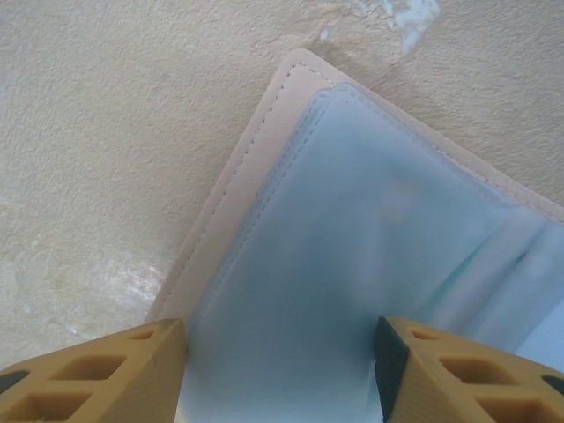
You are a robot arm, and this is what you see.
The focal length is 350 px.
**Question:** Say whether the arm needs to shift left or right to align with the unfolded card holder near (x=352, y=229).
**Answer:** right

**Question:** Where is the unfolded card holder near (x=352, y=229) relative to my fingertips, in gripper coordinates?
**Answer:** right by 1.8 cm, then up by 2.7 cm, then forward by 1.0 cm

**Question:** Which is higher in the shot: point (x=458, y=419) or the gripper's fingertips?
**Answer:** the gripper's fingertips

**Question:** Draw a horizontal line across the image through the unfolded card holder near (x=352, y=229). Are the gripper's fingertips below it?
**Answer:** yes

